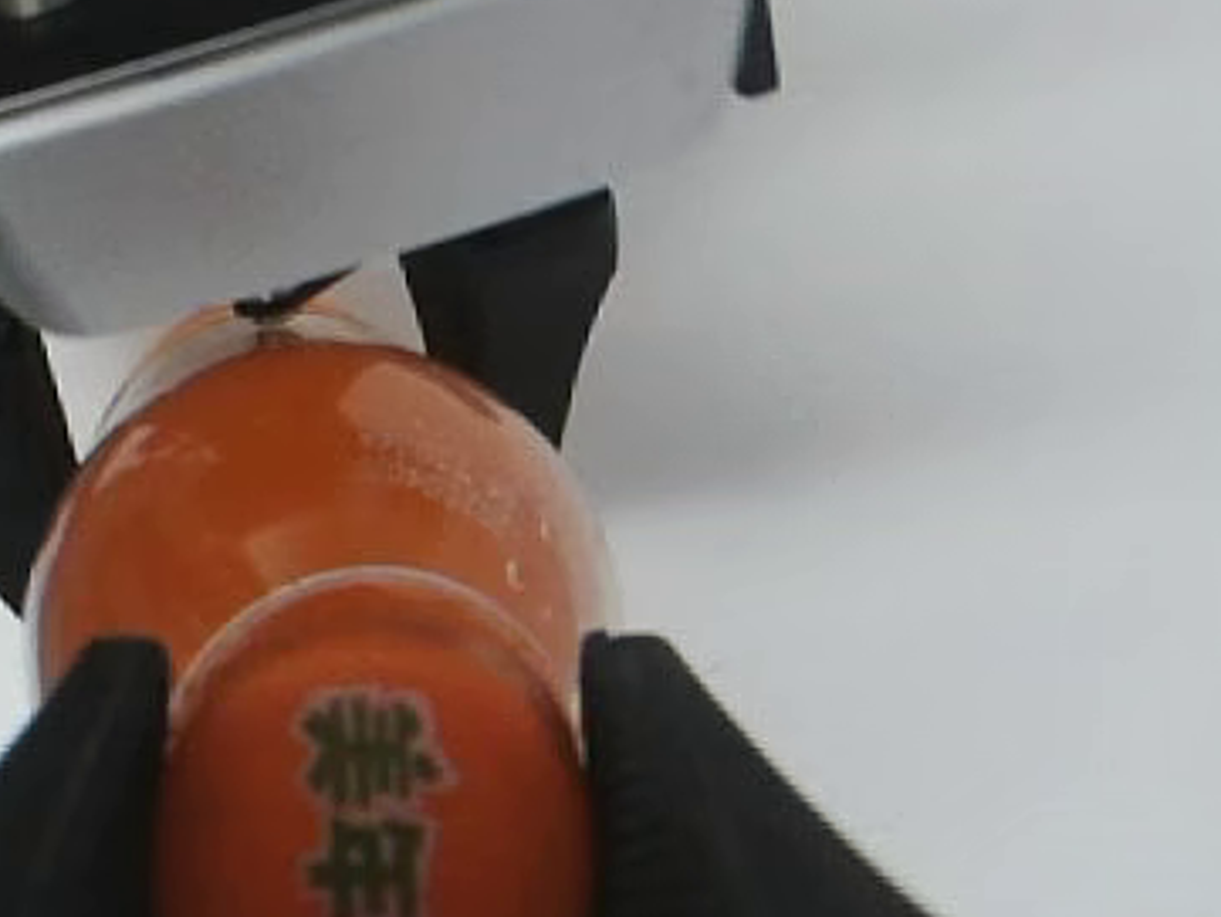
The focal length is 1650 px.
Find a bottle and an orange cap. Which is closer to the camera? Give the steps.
Bottle: pixel (295, 505), depth ≈ 14.7 cm
Orange cap: pixel (377, 810), depth ≈ 9.9 cm
Depths: 9.9 < 14.7
Closer: orange cap
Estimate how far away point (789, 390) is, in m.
0.351
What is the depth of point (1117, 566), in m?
0.362
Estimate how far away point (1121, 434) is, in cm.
36.0
